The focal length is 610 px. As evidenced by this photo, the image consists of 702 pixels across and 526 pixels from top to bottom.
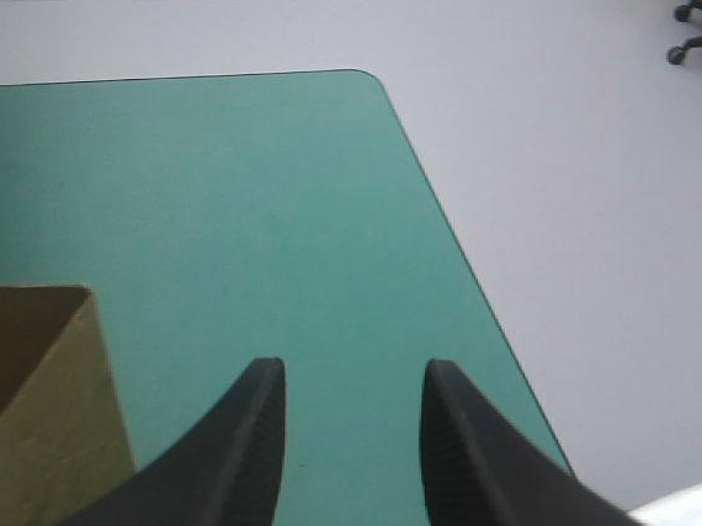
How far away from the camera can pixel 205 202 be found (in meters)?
0.511

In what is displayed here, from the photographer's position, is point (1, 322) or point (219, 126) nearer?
point (1, 322)

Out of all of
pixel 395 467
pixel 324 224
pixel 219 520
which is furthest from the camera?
pixel 324 224

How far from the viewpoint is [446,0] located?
0.787 m

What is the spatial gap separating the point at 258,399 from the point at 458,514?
35mm

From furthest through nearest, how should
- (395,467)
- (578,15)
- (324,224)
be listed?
(578,15) → (324,224) → (395,467)

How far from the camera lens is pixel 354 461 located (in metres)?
0.384

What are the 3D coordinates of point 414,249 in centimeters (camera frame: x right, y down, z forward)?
(5.2, -1.1, 50.2)

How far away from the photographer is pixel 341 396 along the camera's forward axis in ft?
1.349

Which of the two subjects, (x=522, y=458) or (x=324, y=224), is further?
(x=324, y=224)

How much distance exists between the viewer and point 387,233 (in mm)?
511

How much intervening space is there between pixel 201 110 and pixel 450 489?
54.8 centimetres

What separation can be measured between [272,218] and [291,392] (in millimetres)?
160

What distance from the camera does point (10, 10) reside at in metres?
0.657

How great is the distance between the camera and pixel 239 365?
418mm

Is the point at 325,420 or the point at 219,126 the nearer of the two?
the point at 325,420

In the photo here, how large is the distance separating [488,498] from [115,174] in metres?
0.506

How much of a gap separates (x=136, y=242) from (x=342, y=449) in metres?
0.228

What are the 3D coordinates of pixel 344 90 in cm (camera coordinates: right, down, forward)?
(-0.7, -18.1, 63.4)

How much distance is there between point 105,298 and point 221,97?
0.256 meters

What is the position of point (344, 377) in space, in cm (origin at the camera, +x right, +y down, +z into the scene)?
(-0.5, 7.9, 42.1)

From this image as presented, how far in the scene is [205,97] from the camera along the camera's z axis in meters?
0.601

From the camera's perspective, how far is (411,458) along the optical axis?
1.275ft
